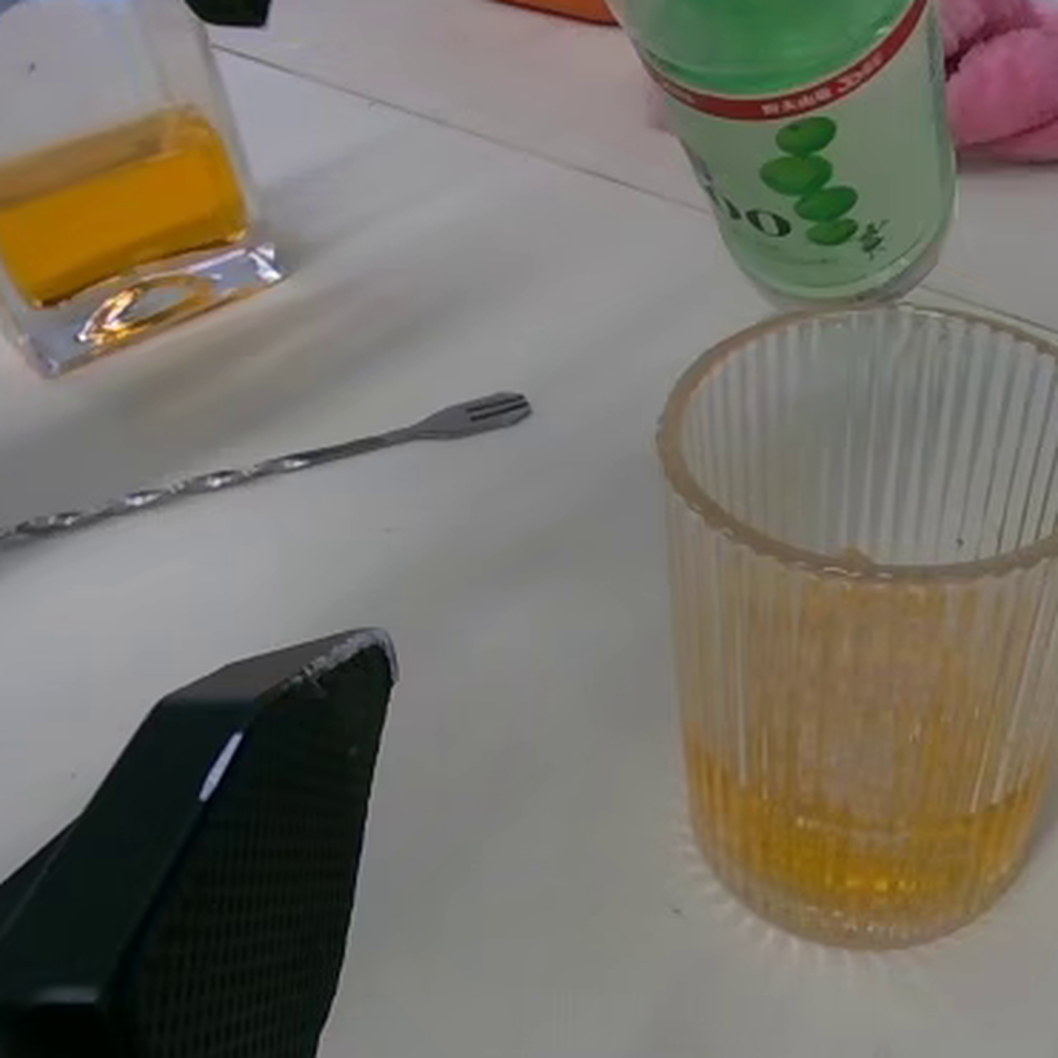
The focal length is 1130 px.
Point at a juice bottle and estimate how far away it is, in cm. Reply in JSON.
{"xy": [782, 21], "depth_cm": 18.2}
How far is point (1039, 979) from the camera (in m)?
0.192
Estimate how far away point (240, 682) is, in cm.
7.7
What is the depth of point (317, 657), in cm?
8.6
